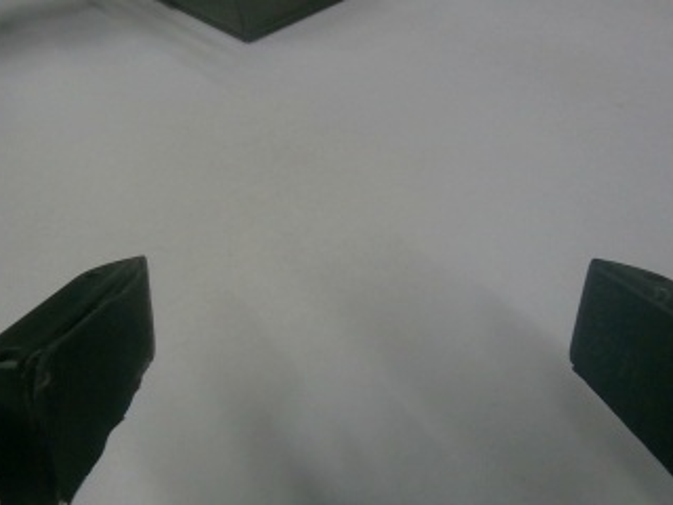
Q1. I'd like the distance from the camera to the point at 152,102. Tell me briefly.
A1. Roughly 0.273 metres.

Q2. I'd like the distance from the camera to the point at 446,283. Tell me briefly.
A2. Roughly 0.172 metres.

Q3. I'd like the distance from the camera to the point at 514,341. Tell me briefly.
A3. Roughly 0.155 metres.

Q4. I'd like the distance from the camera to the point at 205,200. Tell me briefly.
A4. Roughly 0.211 metres.

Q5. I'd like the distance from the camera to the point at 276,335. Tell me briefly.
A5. Roughly 0.162 metres.

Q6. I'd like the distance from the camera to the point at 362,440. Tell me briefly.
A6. Roughly 0.137 metres.

